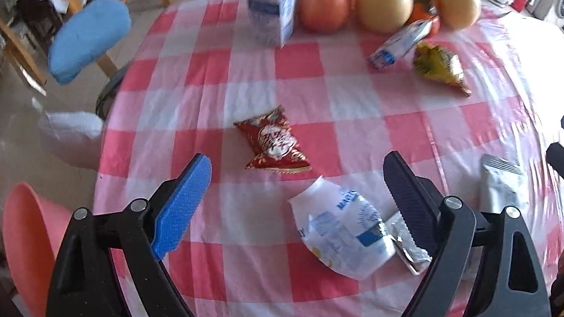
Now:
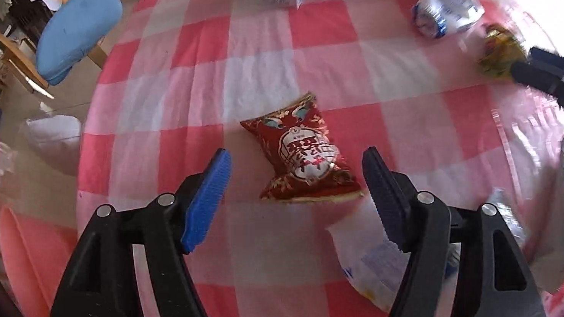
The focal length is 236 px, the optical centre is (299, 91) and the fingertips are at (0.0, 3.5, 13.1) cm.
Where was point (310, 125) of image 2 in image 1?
[278, 124]
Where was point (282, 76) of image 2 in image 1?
[266, 98]
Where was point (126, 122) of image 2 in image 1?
[145, 123]
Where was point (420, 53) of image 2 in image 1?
[372, 87]
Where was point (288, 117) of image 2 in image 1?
[265, 119]
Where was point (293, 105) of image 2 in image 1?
[269, 113]
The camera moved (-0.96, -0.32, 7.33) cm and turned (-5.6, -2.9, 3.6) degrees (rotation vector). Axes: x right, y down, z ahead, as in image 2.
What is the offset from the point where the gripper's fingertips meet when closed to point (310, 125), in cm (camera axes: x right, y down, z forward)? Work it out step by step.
Same point in image 1: (278, 124)
Lens distortion: too large to triangulate
Depth by eye ≈ 13.1 cm
Right of the camera = (x − centre x) × depth ÷ focal length = (310 − 299) × 13.1 ÷ 236 = 0.6 cm
Down from the camera = (y − centre y) × depth ÷ focal length = (125 − 91) × 13.1 ÷ 236 = 1.9 cm
From the fingertips = (right, down, depth) − fingertips = (0.6, 1.9, 13.1) − (0.0, 3.5, 13.1) = (0.6, -1.6, 0.0) cm
Between the fingers? maybe
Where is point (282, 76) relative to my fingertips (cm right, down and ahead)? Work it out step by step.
Same point in image 1: (266, 98)
Lens distortion: small
Without the rotation = (266, 98) rotated by (5.6, 2.9, -3.6) degrees = (278, 77)
Disparity in x = 278 − 282 = -4 px, too small to triangulate
Depth by eye ≈ 17.6 cm
Right of the camera = (x − centre x) × depth ÷ focal length = (282 − 299) × 17.6 ÷ 236 = -1.3 cm
Down from the camera = (y − centre y) × depth ÷ focal length = (76 − 91) × 17.6 ÷ 236 = -1.1 cm
From the fingertips = (right, down, depth) − fingertips = (-1.3, -1.1, 17.6) − (0.0, 3.5, 13.1) = (-1.3, -4.6, 4.5) cm
Between the fingers? no
